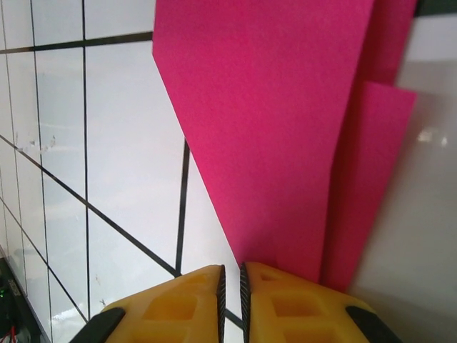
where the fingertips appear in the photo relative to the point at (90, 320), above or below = above
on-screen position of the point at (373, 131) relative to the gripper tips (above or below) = above
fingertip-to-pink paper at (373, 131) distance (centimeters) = 6
